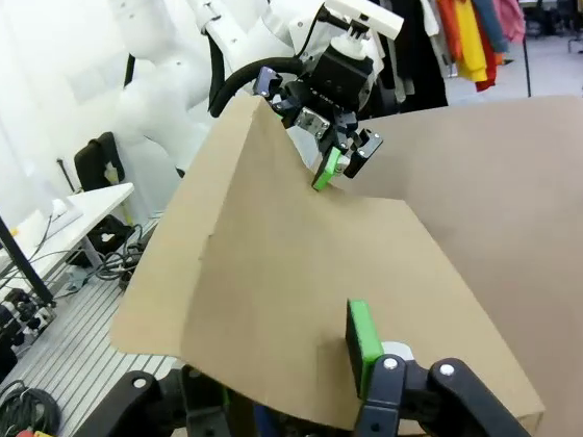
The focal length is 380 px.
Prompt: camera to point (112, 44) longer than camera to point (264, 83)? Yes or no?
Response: Yes

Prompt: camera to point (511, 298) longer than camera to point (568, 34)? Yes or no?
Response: No

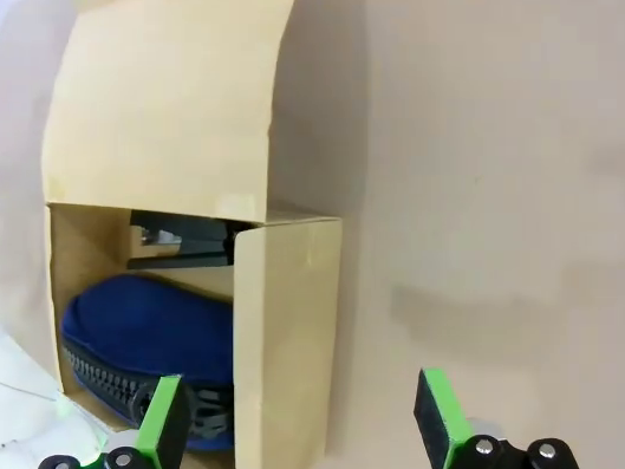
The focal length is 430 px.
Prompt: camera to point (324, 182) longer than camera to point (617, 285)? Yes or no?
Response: Yes

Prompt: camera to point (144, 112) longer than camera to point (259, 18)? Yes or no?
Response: Yes

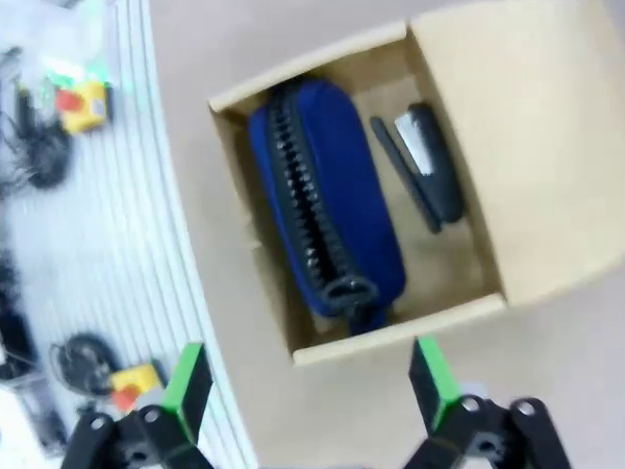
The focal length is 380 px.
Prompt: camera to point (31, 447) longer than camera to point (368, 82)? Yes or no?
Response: Yes

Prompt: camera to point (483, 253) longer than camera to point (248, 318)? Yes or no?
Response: No

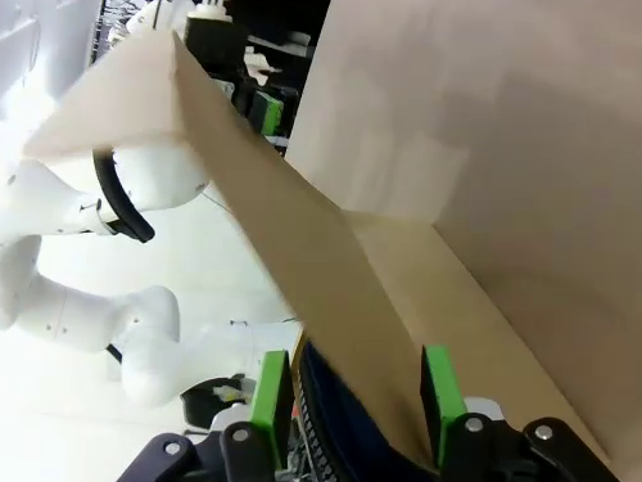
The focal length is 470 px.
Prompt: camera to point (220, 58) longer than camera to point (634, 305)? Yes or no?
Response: Yes

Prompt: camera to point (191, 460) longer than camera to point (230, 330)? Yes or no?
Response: No

